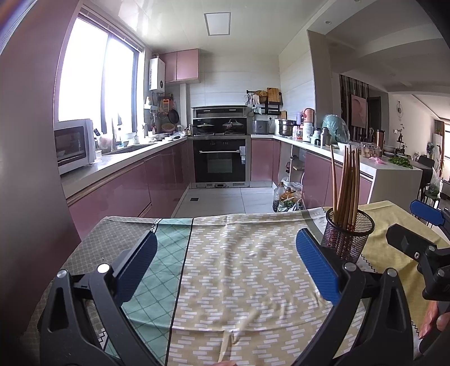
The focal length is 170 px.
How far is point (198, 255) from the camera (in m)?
0.30
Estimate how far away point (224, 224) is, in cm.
39.0
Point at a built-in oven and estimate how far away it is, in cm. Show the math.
Location: (221, 159)
Endpoints: (193, 161), (249, 161)
Size in the image = 249 - 193 = 56 px
Actual size ≈ 81.9 cm
Distance from the camera = focal length × actual size / size in the image = 170 × 81.9 / 56 = 248.6 cm
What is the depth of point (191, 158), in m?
2.47
